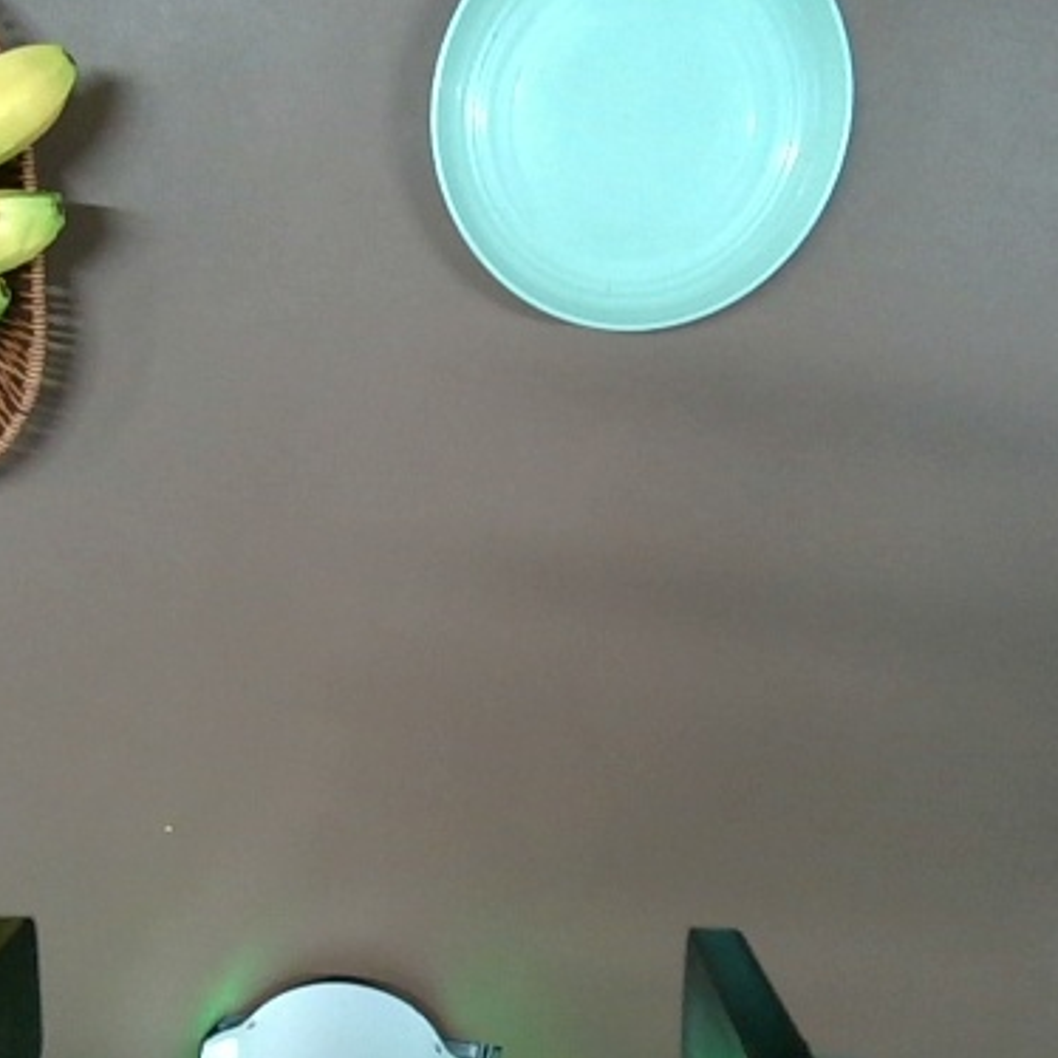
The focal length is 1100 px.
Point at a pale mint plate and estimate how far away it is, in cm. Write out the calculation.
Location: (640, 94)
Opposite edges: (434, 107), (850, 107)
Size in pixels = 850 - 434 = 416 px
Physical size ≈ 19.7 cm
Distance = focal length * physical size / size in pixels = 1100 * 19.7 / 416 = 52.1 cm
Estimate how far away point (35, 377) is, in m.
0.56
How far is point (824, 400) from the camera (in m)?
0.58
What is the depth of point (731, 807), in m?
0.67
